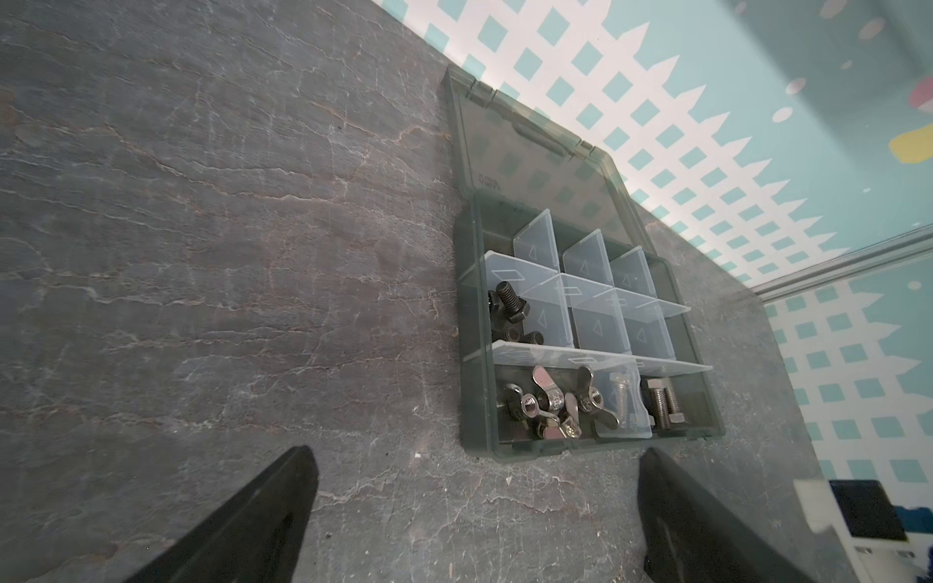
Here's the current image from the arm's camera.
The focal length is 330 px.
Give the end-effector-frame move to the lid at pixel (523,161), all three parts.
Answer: 6.9 cm right, 3.0 cm up and 37.3 cm forward.
